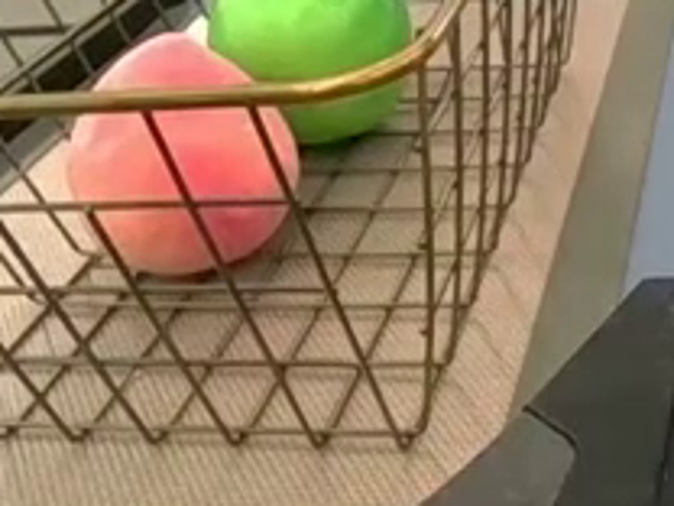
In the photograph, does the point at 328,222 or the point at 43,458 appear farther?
the point at 328,222

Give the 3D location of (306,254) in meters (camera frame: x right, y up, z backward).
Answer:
(-0.009, 0.000, -0.403)

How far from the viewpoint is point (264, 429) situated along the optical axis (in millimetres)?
334

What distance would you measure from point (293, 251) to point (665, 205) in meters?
0.139

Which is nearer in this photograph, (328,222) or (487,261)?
(487,261)

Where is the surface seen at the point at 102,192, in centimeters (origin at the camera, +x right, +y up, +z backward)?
(-6.8, 1.9, -34.8)

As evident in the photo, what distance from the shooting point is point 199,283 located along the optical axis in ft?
1.315

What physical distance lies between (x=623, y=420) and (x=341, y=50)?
361mm

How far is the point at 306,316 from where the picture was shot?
0.373m

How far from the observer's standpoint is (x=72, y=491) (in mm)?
335

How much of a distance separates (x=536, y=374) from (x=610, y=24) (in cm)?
25.2

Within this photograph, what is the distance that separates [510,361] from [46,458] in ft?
0.460

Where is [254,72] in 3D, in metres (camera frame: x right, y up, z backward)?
(-0.030, 0.071, -0.427)

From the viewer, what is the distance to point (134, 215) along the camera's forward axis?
1.186ft

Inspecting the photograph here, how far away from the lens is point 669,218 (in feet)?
1.196

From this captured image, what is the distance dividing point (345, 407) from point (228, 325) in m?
0.065

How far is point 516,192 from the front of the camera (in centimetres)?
40.0

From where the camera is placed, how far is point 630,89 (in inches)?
17.67

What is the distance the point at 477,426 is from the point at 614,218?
10.6 centimetres

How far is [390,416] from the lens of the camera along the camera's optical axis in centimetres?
31.9
